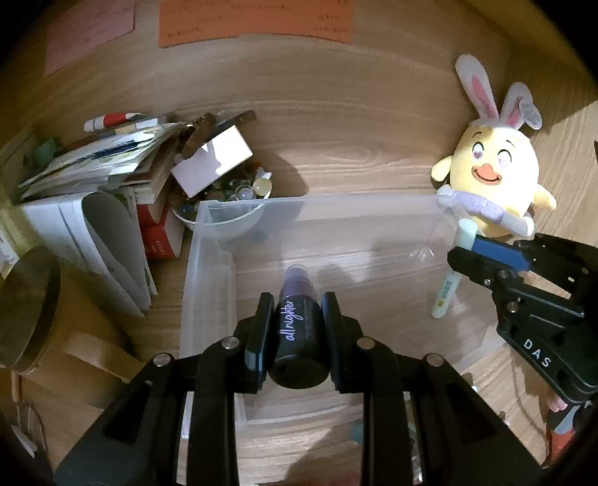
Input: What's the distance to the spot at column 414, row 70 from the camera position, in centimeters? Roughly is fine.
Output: ~19 cm
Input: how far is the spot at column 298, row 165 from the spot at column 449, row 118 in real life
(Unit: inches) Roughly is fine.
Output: ~10 in
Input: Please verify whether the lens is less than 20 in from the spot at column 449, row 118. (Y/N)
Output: Y
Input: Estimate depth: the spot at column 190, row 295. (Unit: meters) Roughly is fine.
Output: ~0.11 m
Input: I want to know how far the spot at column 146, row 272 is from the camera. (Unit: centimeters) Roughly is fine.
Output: ~17 cm
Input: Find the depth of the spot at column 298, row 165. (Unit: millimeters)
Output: ~261 mm
